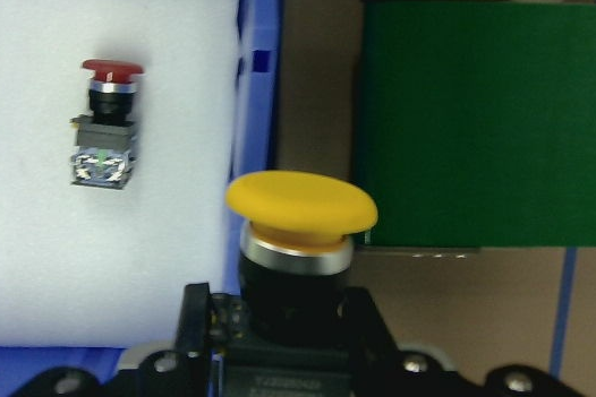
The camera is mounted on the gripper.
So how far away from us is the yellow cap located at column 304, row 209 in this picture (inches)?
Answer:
5.2 inches.
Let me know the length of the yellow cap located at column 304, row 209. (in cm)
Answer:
4.0 centimeters.
